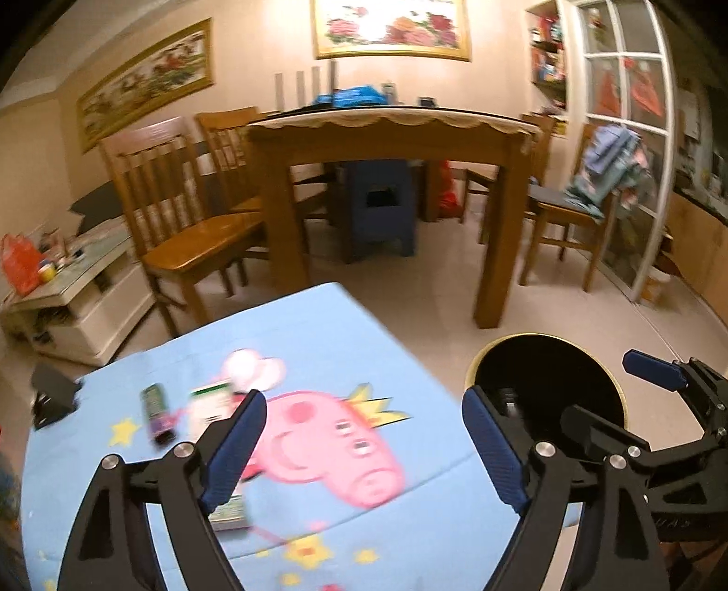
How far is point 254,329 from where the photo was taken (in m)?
0.368

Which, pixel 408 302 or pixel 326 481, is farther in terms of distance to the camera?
pixel 408 302

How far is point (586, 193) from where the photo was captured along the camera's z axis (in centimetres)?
103.2

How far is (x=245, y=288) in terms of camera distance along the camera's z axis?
1364 mm

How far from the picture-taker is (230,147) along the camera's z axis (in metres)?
1.135

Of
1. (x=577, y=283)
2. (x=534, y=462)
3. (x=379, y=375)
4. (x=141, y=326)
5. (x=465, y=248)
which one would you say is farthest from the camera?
(x=465, y=248)

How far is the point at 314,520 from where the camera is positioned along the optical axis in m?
0.164

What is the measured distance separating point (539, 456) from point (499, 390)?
409mm

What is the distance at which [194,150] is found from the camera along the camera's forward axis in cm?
94.0

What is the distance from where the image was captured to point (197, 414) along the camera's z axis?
222 millimetres

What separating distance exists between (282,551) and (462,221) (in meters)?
2.203

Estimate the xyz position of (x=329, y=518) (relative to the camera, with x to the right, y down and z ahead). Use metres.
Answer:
(-0.026, 0.167, 0.166)

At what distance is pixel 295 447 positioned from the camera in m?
0.225

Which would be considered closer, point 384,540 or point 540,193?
point 384,540

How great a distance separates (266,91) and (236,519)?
8.193 ft

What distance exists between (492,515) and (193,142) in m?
1.405

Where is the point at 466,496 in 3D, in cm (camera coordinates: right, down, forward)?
(8.2, 15.8, 17.4)

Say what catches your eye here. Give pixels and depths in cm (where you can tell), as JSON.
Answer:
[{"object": "small green packet", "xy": [231, 510], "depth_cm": 14.8}, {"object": "white low cabinet", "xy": [77, 294]}, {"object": "blue stool", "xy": [379, 206], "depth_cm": 144.7}, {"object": "wooden dining table", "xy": [388, 131], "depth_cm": 67.4}, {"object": "glass-paned door", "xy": [646, 91]}, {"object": "blue cartoon-pig cloth", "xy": [324, 340], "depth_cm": 34.9}]
